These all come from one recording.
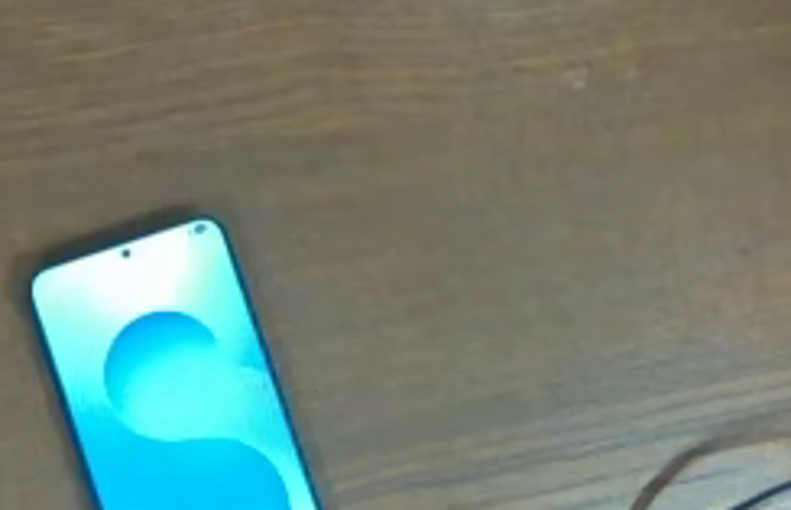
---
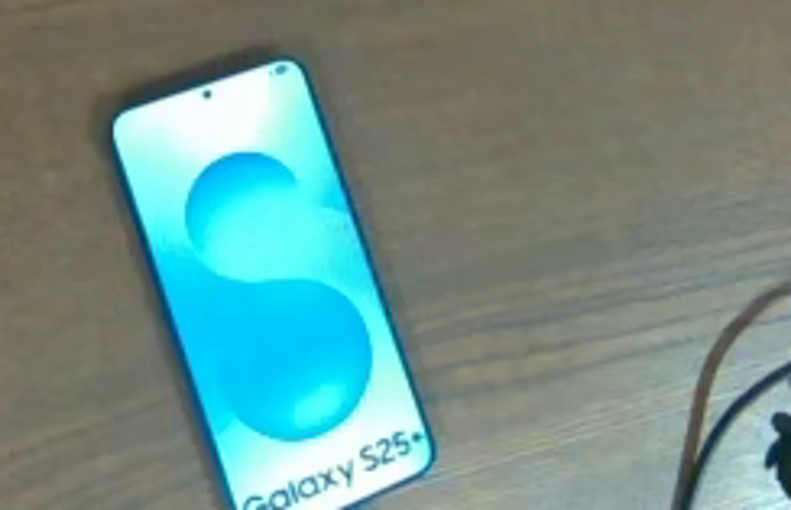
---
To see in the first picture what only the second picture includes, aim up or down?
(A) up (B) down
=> B
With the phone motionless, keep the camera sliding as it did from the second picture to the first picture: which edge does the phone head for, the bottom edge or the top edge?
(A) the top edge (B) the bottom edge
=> B
